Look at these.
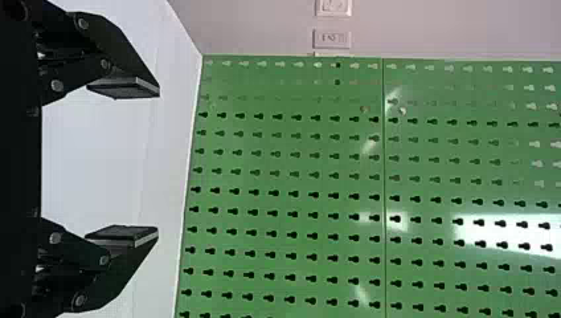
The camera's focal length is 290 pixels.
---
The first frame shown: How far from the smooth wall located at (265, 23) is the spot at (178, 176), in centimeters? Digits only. 61.4
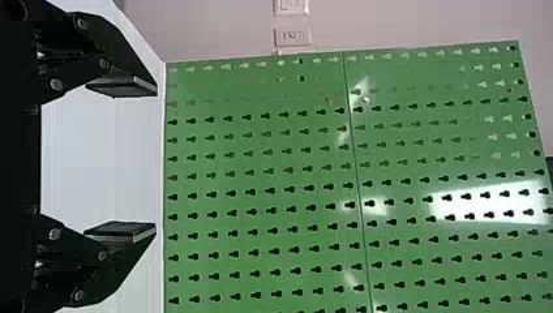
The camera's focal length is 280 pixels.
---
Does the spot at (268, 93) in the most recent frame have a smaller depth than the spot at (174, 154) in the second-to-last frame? Nope
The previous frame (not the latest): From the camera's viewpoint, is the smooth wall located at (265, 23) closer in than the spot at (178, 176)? Nope
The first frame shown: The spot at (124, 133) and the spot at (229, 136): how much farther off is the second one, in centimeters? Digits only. 27.9
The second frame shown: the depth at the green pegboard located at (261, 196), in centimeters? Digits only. 72.6
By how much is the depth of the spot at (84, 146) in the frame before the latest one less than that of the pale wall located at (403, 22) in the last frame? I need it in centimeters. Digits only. 59.5
